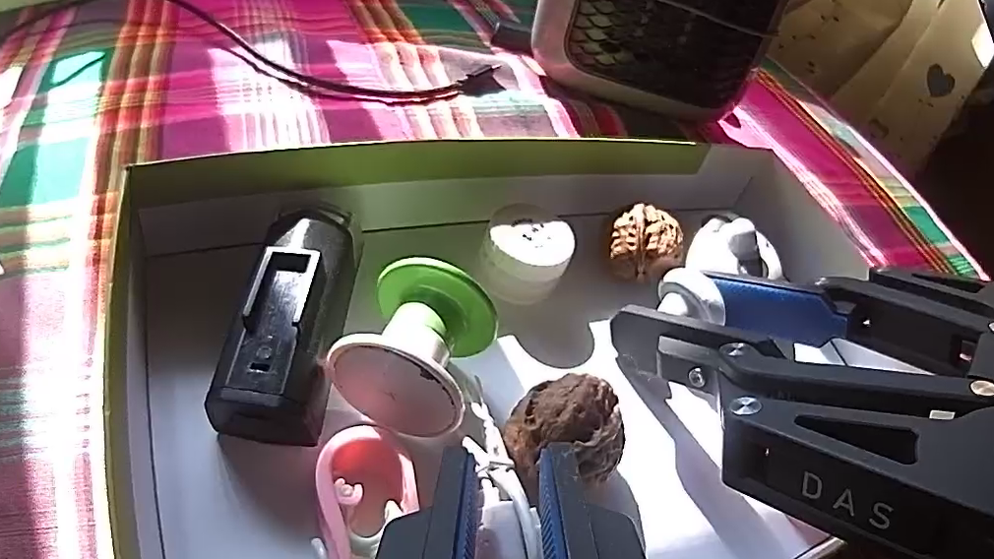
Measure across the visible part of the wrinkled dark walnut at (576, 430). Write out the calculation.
Actual size ≈ 2.8 cm
Edges: (508, 451), (620, 418)
Size in pixels = √((620 - 508)² + (451 - 418)²) = 117 px
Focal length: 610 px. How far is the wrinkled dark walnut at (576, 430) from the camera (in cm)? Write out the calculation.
Depth = focal length · actual size / size in pixels = 610 · 2.8 / 117 = 14.6 cm
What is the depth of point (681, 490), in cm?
15.9
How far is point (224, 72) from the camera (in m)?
0.230
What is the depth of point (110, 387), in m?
0.100
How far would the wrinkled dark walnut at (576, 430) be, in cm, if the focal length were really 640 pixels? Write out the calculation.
Depth = focal length · actual size / size in pixels = 640 · 2.8 / 117 = 15.3 cm
